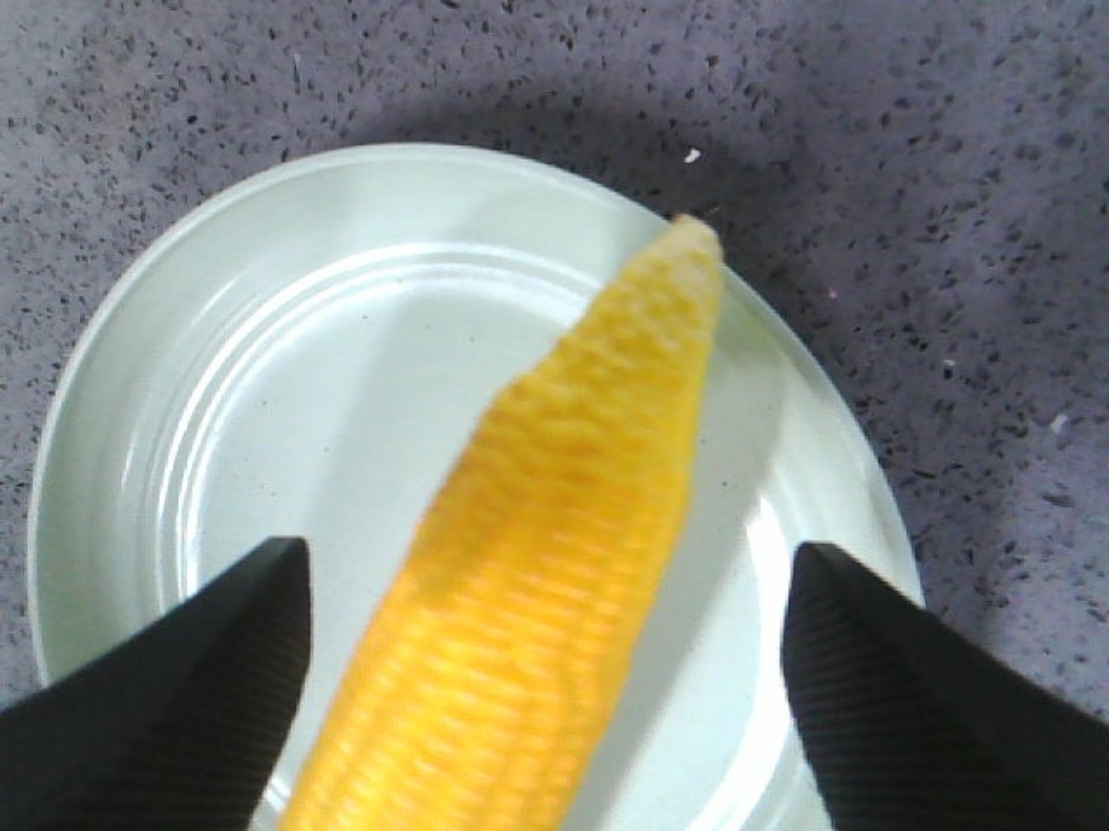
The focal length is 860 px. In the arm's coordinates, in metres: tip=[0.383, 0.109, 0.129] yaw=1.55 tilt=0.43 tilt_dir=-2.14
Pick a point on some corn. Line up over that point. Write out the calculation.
Corn: at (479, 693)
Where the gripper would land: (569, 586)
Gap right in the image: about -0.013 m
Gap up in the image: about -0.017 m
Image right, in the arm's axes = (cos(yaw), sin(yaw)) = (cos(1.55), sin(1.55)) = (0.021, 1.000)
Image up, in the arm's axes = (-sin(yaw), cos(yaw)) = (-1.000, 0.021)
Move = gap right * image right + gap up * image up = -0.013 * (0.021, 1.000) + (-0.017) * (-1.000, 0.021) = (0.017, -0.013) m
Target = tip + move = (0.383, 0.109) + (0.017, -0.013) = (0.400, 0.096) m
Distance to move = sqrt(0.017^2 + (-0.013)^2) = 0.021 m
Already lined up (within 0.02 m)? 0.021 >= 0.02, so no
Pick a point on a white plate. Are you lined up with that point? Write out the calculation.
White plate: at (286, 373)
Where the gripper would land: (569, 586)
Gap right in the image: about -0.083 m
Gap up in the image: about 0.021 m
Image right, in the arm's axes = (cos(yaw), sin(yaw)) = (cos(1.55), sin(1.55)) = (0.021, 1.000)
Image up, in the arm's axes = (-sin(yaw), cos(yaw)) = (-1.000, 0.021)
Move = gap right * image right + gap up * image up = -0.083 * (0.021, 1.000) + 0.021 * (-1.000, 0.021) = (-0.023, -0.083) m
Target = tip + move = (0.383, 0.109) + (-0.023, -0.083) = (0.360, 0.026) m
Distance to move = sqrt((-0.023)^2 + (-0.083)^2) = 0.086 m
Lined up (within 0.02 m)? 0.086 >= 0.02, so no
